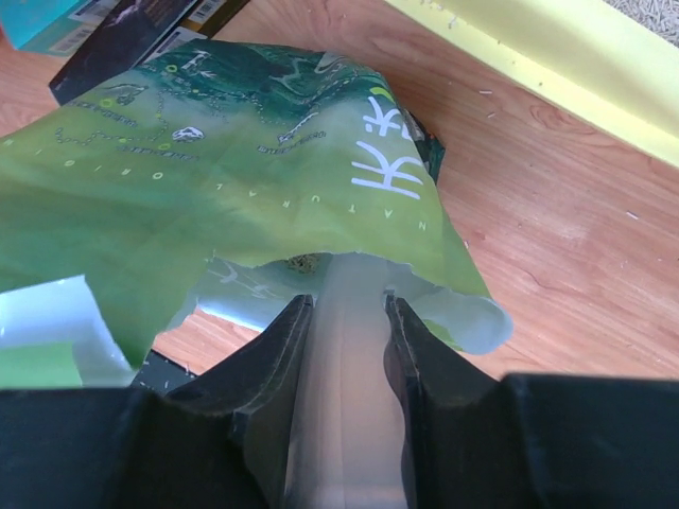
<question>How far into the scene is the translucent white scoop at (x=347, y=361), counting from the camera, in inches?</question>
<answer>4.5 inches</answer>
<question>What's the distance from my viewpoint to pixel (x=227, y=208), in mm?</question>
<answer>173 millimetres</answer>
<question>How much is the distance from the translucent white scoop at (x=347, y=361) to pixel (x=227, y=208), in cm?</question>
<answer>8.6 centimetres</answer>
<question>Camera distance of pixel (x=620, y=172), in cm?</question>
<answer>30.9 centimetres</answer>
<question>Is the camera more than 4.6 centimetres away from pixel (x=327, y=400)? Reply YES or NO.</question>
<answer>YES</answer>
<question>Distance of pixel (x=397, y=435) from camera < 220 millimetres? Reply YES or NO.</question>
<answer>YES</answer>
